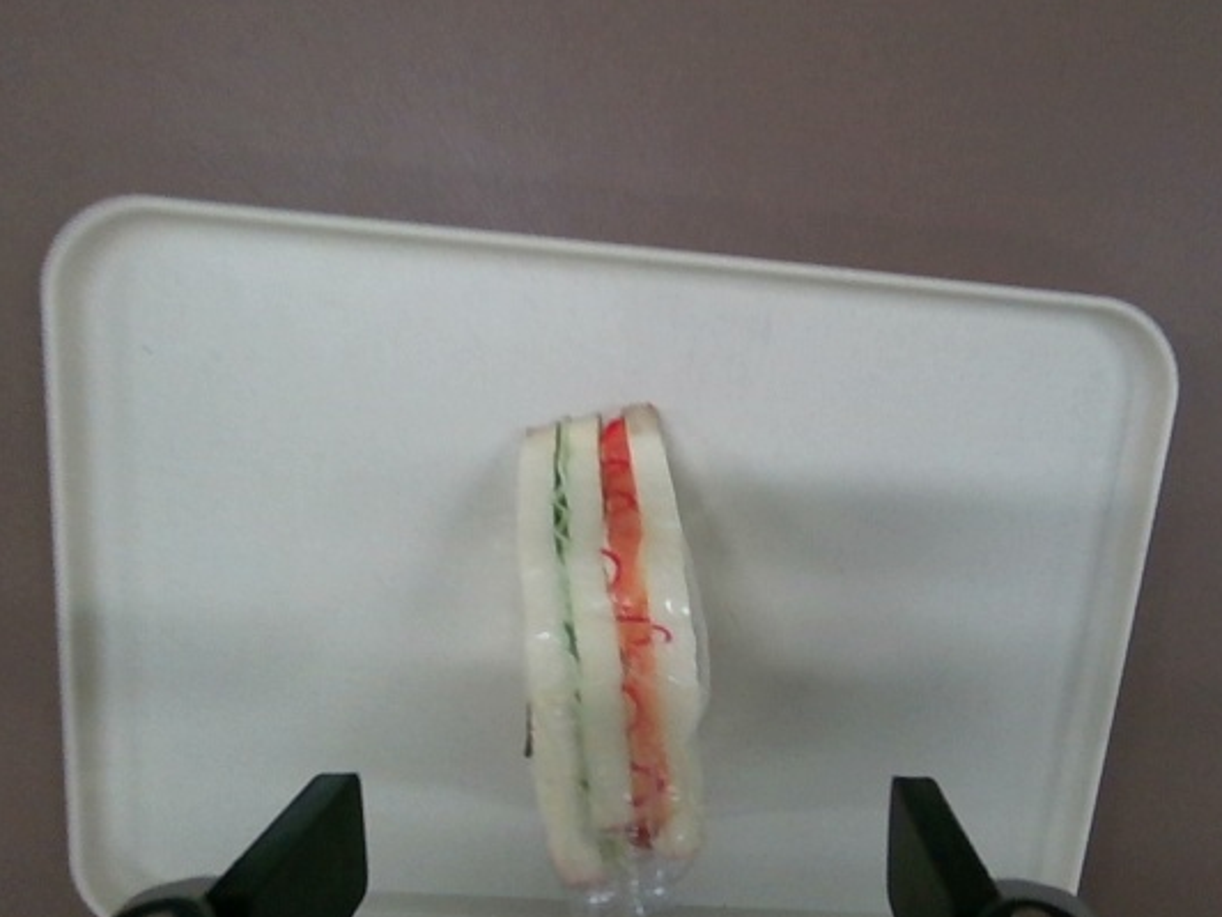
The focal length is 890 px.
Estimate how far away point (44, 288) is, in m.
0.28
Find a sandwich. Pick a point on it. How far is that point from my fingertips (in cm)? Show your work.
Where the fingertips would meet: at (633, 789), depth ≈ 16.3 cm
Sandwich: at (614, 656), depth ≈ 26.0 cm
Forward = object depth - fingertip depth = 26.0 - 16.3 = 9.7 cm
Right of the fingertips ≈ -1.3 cm
Down from the fingertips ≈ -0.8 cm
Distance = √(forward² + right² + down²) = √(9.7² + (-1.3)² + (-0.8)²) = 9.8 cm
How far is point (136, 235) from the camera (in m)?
0.29
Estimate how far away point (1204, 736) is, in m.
0.35
